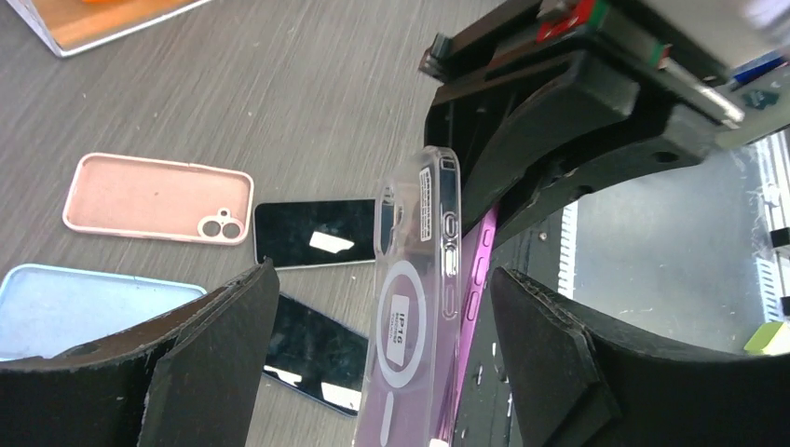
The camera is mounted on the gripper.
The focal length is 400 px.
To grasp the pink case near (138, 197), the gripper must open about 8 cm.
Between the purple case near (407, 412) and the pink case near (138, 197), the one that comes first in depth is the purple case.
